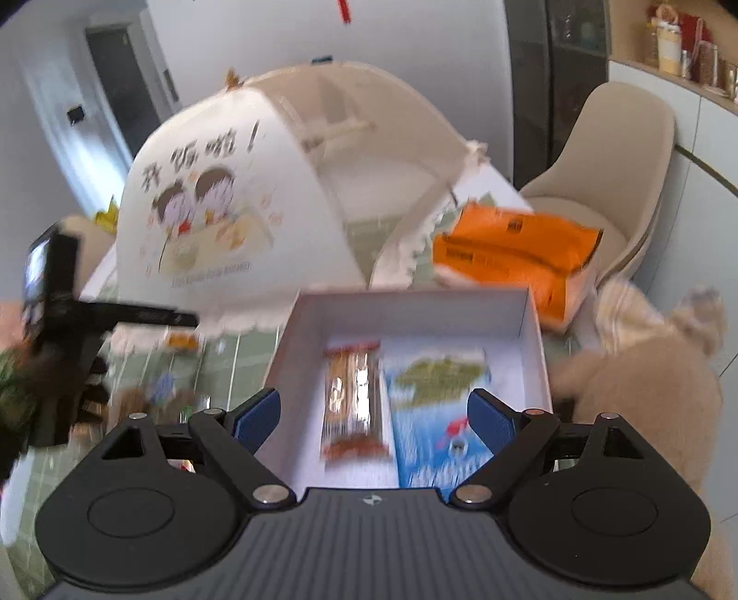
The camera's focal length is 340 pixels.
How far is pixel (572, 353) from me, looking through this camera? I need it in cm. 26.8 centimeters
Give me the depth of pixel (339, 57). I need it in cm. 141.5 centimeters
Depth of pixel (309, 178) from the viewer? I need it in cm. 34.3 centimeters
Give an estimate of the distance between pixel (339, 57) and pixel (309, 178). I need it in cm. 158.2 centimeters
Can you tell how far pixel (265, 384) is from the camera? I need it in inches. 9.3 inches
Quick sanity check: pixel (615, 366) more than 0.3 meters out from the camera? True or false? false
